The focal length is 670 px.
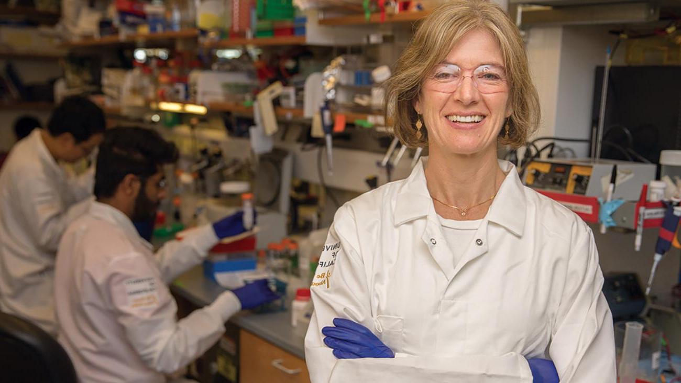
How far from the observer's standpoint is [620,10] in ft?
6.35

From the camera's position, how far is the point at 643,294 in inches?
81.2

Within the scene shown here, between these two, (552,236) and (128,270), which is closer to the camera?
(552,236)

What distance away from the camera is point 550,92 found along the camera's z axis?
2.15 m

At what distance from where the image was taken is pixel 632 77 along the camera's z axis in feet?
6.98

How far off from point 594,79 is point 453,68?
1.08 m

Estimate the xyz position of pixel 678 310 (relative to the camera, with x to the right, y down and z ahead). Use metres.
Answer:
(1.05, 0.37, 2.08)

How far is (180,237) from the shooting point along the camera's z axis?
2986 millimetres

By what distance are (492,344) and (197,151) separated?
3313 mm

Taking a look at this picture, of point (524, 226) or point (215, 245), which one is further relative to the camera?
point (215, 245)

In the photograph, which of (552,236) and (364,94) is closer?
(552,236)

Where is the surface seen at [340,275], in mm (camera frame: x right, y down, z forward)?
(1, 179, 1417)

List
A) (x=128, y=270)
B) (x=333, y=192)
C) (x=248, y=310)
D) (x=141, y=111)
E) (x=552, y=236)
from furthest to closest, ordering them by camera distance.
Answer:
(x=141, y=111)
(x=333, y=192)
(x=248, y=310)
(x=128, y=270)
(x=552, y=236)

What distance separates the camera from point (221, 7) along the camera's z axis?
352cm

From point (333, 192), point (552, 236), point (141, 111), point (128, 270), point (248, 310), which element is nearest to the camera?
point (552, 236)

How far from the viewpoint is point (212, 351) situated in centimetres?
294

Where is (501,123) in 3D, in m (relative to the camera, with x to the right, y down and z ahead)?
(0.33, -0.14, 1.37)

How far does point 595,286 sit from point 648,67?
3.38 feet

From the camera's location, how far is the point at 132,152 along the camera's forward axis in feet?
7.72

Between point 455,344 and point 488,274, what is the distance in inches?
6.1

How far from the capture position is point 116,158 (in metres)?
2.32

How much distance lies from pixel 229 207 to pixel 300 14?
3.27 ft

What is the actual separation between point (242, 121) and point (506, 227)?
8.53ft
